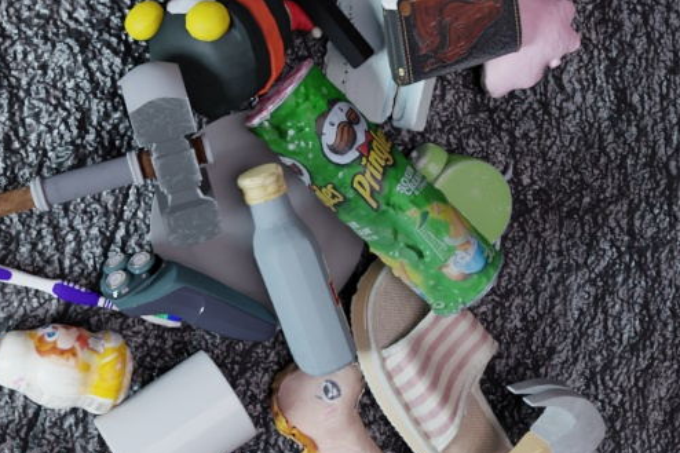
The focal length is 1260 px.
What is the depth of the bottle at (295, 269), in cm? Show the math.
Edge pixels: (254, 167), (332, 372)
Actual size parallel to the image plane ≈ 16.8 cm
Size in pixels = √((332 − 254)² + (372 − 167)²) = 219 px
Depth = focal length × actual size ÷ size in pixels = 1260 × 16.8 ÷ 219 = 96.7 cm
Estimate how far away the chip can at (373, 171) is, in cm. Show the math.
Edge pixels: (273, 87), (482, 296)
Actual size parallel to the image plane ≈ 22.7 cm
Size in pixels = √((482 − 273)² + (296 − 87)²) = 296 px
Depth = focal length × actual size ÷ size in pixels = 1260 × 22.7 ÷ 296 = 96.6 cm
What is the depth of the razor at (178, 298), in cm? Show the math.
Edge pixels: (101, 277), (275, 317)
Actual size parallel to the image plane ≈ 13.6 cm
Size in pixels = √((275 − 101)² + (317 − 277)²) = 179 px
Depth = focal length × actual size ÷ size in pixels = 1260 × 13.6 ÷ 179 = 95.7 cm
